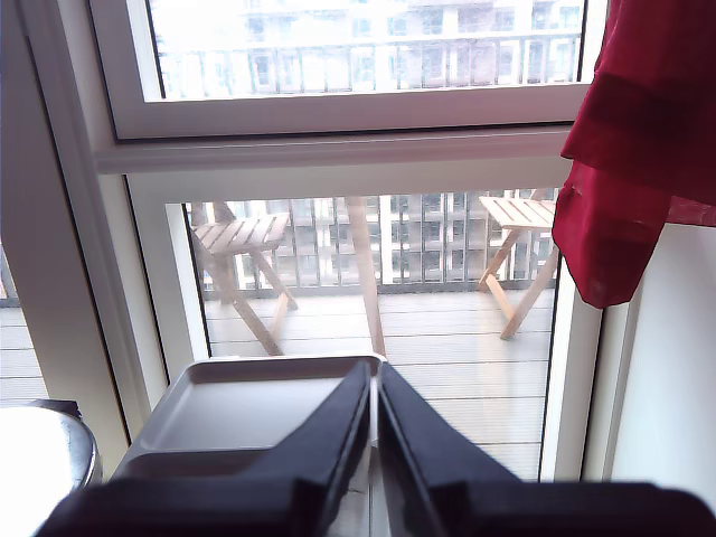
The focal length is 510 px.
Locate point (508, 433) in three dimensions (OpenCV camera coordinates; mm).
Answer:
(237, 273, 843)

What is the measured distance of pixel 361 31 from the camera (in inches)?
24.31

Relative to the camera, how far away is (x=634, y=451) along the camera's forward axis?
0.647m

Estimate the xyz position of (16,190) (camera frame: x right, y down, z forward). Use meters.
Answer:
(-0.426, -0.095, 0.624)

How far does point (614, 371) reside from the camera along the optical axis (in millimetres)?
685

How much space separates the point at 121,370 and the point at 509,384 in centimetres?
58.3

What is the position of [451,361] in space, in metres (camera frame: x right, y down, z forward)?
(0.139, 0.150, 0.817)

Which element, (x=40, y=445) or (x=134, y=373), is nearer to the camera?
(x=40, y=445)

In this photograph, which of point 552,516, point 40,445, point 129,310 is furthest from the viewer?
point 129,310

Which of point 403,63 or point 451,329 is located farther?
point 451,329

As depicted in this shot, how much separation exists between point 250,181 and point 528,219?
0.385m

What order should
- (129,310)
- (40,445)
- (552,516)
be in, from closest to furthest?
1. (552,516)
2. (40,445)
3. (129,310)

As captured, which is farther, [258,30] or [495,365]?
[495,365]

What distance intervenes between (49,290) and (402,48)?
54.6cm

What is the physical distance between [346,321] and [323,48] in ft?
1.273

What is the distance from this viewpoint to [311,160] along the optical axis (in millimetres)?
617

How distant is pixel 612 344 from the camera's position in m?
0.687

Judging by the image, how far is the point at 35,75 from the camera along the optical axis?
1.906 ft

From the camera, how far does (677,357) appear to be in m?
0.558

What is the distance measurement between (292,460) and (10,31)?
682mm

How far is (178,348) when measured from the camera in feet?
2.427

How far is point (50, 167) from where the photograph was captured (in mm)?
613

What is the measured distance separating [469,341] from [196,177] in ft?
1.544
